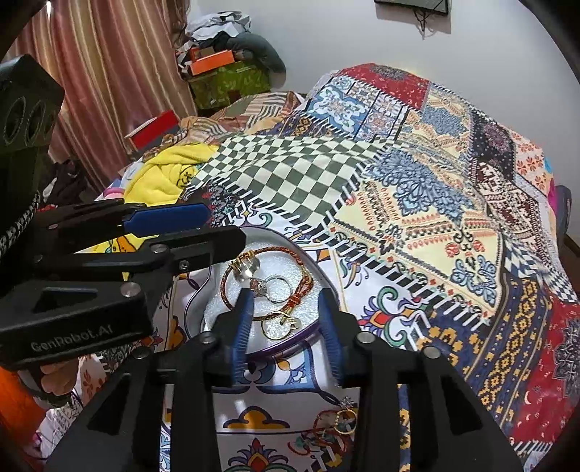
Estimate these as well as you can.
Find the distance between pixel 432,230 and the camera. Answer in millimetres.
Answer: Roughly 159 millimetres.
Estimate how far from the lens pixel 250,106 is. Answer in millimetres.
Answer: Roughly 888 millimetres.
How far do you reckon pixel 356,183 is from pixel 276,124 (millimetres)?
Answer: Roughly 302 millimetres.
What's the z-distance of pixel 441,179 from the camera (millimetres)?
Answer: Roughly 228 millimetres.
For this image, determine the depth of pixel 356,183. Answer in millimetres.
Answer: Roughly 202 millimetres.
